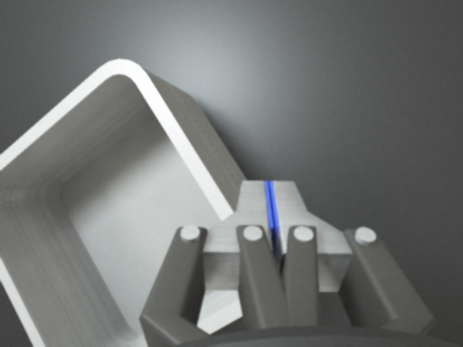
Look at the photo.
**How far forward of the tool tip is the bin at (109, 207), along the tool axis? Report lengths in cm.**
10.8 centimetres along the approach axis.

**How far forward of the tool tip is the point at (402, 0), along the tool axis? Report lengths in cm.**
14.9 centimetres along the approach axis.

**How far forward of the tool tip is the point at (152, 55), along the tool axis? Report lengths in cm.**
17.4 centimetres along the approach axis.

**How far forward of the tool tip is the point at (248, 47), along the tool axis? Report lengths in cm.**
15.8 centimetres along the approach axis.

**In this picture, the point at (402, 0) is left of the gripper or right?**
Confirmed: right.

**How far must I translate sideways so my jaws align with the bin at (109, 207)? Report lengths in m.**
Should be 0.107 metres to the left.

